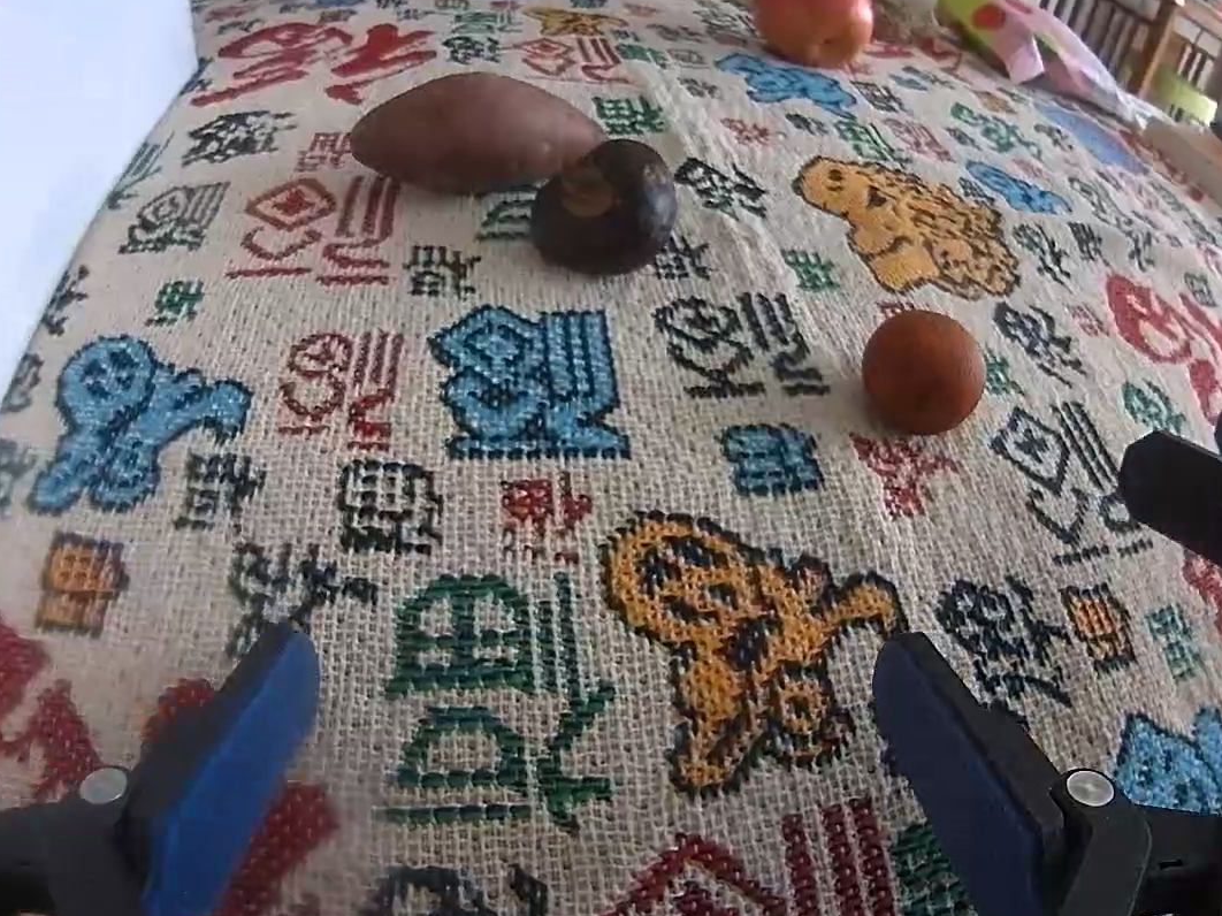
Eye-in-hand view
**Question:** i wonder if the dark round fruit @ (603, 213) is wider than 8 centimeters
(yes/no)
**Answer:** No

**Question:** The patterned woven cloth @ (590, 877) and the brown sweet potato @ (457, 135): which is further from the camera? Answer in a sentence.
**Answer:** Out of the patterned woven cloth @ (590, 877) and the brown sweet potato @ (457, 135), the one further from the camera is the brown sweet potato.

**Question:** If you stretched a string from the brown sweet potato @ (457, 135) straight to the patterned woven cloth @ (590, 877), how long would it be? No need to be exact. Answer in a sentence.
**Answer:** Measured point to point, the brown sweet potato @ (457, 135) and the patterned woven cloth @ (590, 877) are 19 centimeters apart.

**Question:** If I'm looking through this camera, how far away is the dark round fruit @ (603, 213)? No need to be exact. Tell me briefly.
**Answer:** The depth of the dark round fruit @ (603, 213) is 18 centimeters.

